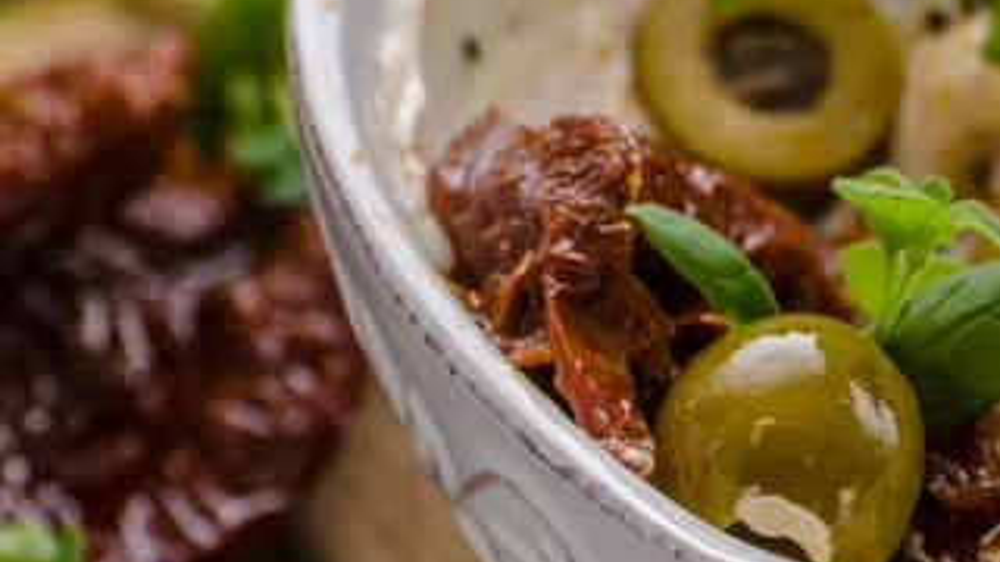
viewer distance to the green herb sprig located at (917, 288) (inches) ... 11
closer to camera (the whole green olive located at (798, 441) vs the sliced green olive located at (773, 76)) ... whole green olive
